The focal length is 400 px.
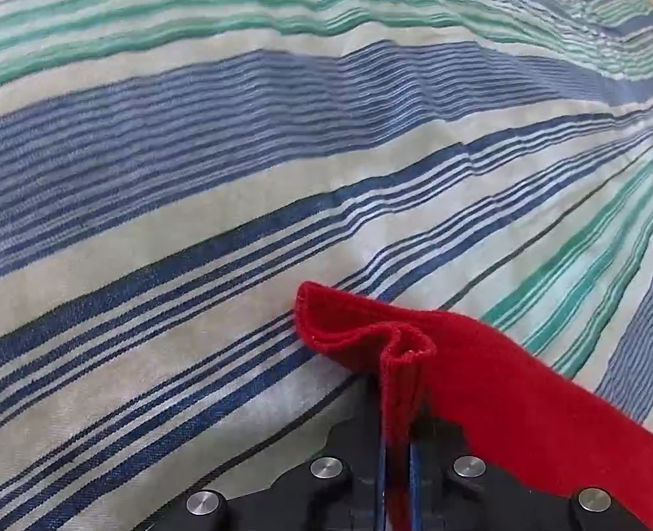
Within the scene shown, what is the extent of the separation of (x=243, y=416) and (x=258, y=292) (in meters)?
0.034

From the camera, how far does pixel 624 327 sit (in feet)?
0.563

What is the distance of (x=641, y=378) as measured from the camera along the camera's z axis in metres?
0.163

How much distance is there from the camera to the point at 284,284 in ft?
0.380

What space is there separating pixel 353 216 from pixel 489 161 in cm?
8.4

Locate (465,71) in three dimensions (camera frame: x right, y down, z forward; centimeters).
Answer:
(7.4, -11.0, 19.7)

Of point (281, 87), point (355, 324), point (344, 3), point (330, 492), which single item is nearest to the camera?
point (330, 492)

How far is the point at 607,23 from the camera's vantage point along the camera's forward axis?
0.774 metres

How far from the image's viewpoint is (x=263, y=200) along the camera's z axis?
0.403 feet

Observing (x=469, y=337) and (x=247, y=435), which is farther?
(x=469, y=337)

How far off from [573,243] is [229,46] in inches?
7.35

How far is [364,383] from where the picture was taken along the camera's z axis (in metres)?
0.113

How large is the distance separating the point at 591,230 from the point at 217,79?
0.673ft

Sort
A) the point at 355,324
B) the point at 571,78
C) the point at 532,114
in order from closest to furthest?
the point at 355,324
the point at 532,114
the point at 571,78

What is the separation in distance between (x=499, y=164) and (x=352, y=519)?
16.8cm

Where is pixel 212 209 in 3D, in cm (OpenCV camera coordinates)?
(-3.4, -1.6, 11.3)

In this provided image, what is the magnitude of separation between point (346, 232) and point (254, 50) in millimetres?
84

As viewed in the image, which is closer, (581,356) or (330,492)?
(330,492)

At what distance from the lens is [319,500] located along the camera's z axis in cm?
6.8

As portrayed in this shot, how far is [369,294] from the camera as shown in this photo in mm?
127

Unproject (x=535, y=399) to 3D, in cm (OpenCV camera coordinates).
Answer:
(7.5, 4.9, 12.6)

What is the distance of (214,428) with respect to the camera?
0.091m

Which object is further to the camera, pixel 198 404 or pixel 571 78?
pixel 571 78
